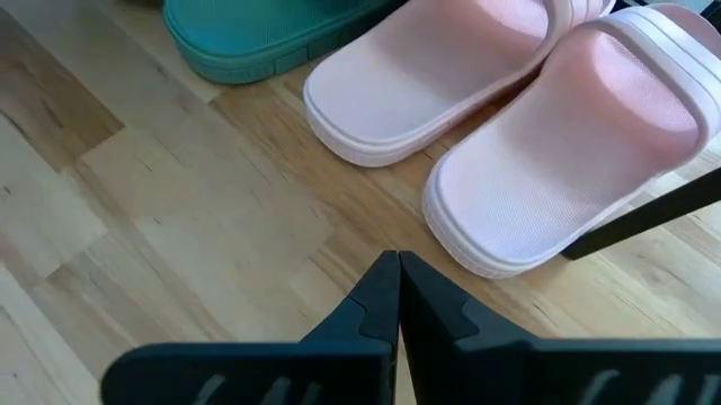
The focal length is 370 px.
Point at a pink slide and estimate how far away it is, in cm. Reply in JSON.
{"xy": [612, 119], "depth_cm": 22.8}
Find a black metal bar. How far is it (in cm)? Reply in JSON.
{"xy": [696, 195], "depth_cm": 13.2}
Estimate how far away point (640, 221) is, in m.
0.159
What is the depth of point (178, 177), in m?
0.213
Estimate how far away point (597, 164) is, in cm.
21.2
